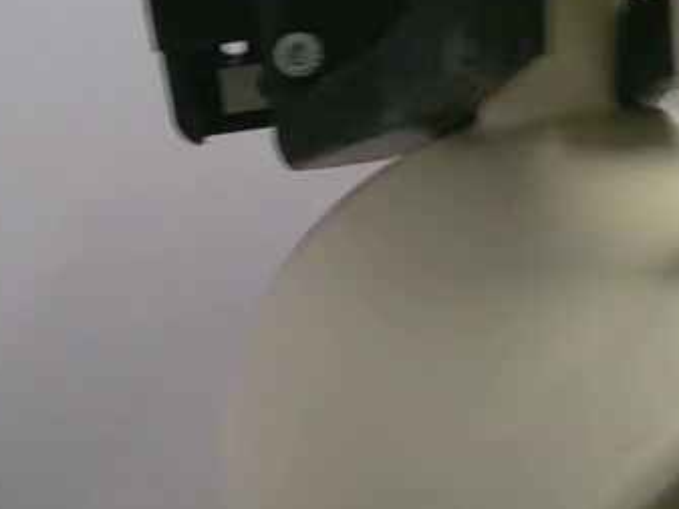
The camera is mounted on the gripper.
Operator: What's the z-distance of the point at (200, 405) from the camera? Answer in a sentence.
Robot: The point at (200, 405) is at a depth of 26.2 in.
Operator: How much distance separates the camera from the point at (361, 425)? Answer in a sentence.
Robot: From where the picture was taken, the point at (361, 425) is about 3.1 in away.
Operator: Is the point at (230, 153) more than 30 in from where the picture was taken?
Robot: no
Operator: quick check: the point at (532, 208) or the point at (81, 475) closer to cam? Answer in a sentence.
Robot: Between the point at (532, 208) and the point at (81, 475), the one closer to the camera is the point at (532, 208).
